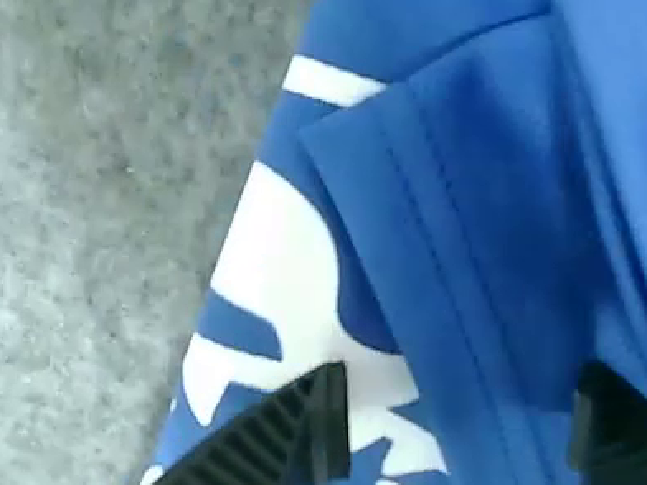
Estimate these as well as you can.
Input: Can you estimate how far the point at (x=86, y=220) is from the point at (x=344, y=159)?
Options: 0.035 m | 0.053 m
Output: 0.053 m
Input: How far would I have to move to get from the point at (x=575, y=312) to the point at (x=370, y=47) in a straight line?
Options: 0.053 m | 0.027 m
Output: 0.053 m
Input: Checking: how far is the point at (x=575, y=312) from my camera right now?
Options: 0.068 m | 0.202 m | 0.117 m | 0.348 m
Output: 0.117 m
Input: What depth does the camera see the point at (x=327, y=4) at?
Options: 0.057 m | 0.027 m | 0.119 m
Output: 0.119 m
Input: What distance separates the point at (x=344, y=159) from the camera?
Options: 1.031 m | 0.115 m | 0.239 m | 0.497 m
Output: 0.115 m
